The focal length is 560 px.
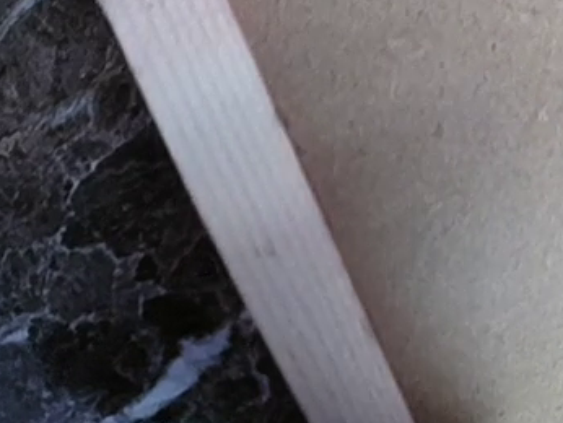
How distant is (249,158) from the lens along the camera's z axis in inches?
3.39

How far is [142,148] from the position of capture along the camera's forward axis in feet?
0.304

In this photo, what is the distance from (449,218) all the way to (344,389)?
1.46 inches

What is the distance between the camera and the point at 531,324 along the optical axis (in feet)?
0.354

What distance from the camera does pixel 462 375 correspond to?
0.107 meters

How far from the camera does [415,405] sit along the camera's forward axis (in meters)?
0.107

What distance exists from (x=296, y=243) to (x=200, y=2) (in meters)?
0.041

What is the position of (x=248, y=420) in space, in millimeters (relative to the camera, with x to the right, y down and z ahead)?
(-7, 41, 105)

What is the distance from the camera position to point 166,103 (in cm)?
8.3

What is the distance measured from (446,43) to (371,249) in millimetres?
40

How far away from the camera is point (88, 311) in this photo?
9.6 cm

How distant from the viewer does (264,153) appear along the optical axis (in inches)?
3.40

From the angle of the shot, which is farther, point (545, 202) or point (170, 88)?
point (545, 202)

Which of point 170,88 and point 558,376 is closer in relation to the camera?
point 170,88

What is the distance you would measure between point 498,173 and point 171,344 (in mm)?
69

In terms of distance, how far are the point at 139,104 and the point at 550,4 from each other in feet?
0.265

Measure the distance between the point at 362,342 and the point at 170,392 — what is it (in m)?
0.038

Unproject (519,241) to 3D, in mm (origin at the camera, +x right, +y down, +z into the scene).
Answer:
(47, 6, 104)

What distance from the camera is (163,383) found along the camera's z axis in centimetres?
10.1

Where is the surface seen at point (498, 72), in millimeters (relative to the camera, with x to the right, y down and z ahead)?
(41, -27, 98)
